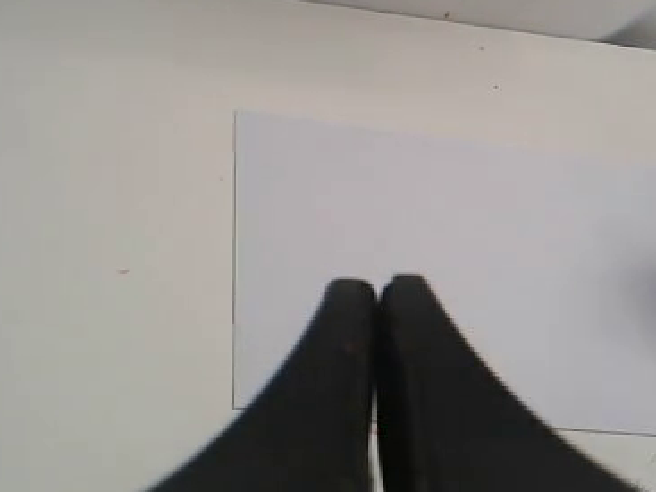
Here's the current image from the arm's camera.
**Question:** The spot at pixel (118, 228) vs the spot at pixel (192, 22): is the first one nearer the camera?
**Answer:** yes

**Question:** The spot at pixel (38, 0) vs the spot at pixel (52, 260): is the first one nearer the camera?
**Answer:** no

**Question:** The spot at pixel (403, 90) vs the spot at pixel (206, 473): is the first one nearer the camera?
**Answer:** no

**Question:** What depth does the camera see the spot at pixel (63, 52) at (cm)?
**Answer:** 54.2 cm

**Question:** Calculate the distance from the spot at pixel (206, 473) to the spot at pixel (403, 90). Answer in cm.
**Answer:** 55.2 cm

